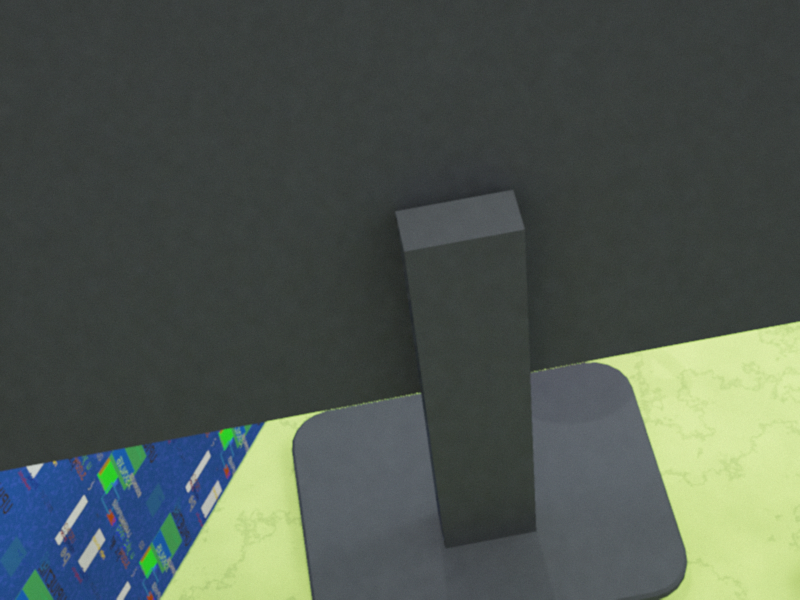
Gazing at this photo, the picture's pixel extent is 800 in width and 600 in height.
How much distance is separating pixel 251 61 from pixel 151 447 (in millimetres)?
801

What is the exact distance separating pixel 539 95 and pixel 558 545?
32.6cm

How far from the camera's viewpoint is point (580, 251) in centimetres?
70.6

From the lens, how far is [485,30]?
1.931 ft

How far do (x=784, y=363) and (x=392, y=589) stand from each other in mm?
295

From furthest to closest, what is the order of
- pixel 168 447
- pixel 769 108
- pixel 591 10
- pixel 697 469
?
1. pixel 168 447
2. pixel 697 469
3. pixel 769 108
4. pixel 591 10

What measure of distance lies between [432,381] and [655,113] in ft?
0.583

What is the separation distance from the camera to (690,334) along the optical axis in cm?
77.3

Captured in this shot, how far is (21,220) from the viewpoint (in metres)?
0.629

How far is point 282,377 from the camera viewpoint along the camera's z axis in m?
0.745

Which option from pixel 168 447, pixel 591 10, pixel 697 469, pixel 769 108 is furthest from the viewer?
pixel 168 447

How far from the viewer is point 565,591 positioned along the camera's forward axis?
82.9cm

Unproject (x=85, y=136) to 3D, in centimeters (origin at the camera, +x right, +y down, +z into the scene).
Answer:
(-13.0, -6.8, 59.8)

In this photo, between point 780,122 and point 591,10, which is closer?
point 591,10

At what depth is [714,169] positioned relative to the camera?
0.676 m

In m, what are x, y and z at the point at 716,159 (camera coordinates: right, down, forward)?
(0.147, -0.065, 0.671)

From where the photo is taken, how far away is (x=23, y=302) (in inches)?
26.35

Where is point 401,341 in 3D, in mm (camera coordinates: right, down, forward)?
(1, 21, 738)

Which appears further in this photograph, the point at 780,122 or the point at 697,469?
the point at 697,469

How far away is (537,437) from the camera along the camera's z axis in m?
0.897

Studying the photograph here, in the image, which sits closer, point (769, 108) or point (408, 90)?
point (408, 90)

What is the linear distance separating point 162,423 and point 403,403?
20.7 cm

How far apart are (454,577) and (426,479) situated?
6.9 cm
